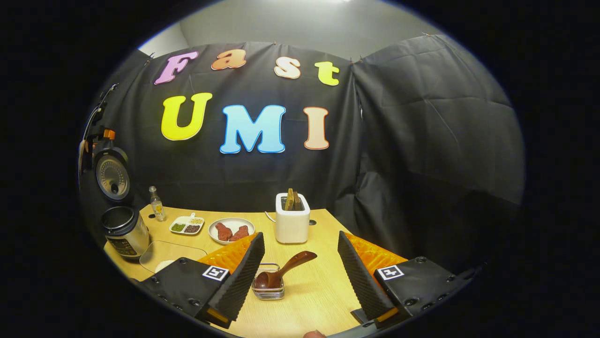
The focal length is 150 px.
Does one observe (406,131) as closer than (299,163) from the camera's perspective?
Yes

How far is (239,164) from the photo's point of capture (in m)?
0.77

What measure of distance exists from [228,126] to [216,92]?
278 mm

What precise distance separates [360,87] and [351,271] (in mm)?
1195

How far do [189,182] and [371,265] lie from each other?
92.0cm

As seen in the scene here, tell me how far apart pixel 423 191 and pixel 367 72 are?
3.181ft

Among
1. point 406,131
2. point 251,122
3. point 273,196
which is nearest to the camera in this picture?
point 406,131

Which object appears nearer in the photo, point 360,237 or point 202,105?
point 202,105

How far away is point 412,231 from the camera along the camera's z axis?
0.53 meters

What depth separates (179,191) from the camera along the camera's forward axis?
0.66 m

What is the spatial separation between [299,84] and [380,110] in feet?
1.81

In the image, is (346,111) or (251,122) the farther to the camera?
(346,111)

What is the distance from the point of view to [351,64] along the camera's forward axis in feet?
2.97

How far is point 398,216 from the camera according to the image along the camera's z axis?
0.63 meters

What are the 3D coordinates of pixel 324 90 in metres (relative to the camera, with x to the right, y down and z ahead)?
(0.163, -0.643, 0.883)

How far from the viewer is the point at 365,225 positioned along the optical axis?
0.78 metres

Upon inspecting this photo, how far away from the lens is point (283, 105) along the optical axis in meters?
0.81

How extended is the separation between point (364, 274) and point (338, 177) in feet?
2.99

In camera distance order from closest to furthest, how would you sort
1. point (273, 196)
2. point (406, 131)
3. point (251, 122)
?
point (406, 131) < point (251, 122) < point (273, 196)

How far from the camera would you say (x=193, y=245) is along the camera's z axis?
1.265ft

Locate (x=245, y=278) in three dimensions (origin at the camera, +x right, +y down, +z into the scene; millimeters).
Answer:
(-38, 82, 71)

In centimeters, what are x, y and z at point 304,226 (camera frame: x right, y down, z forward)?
(1.1, 20.9, 48.1)

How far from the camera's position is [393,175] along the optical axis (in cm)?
69.2
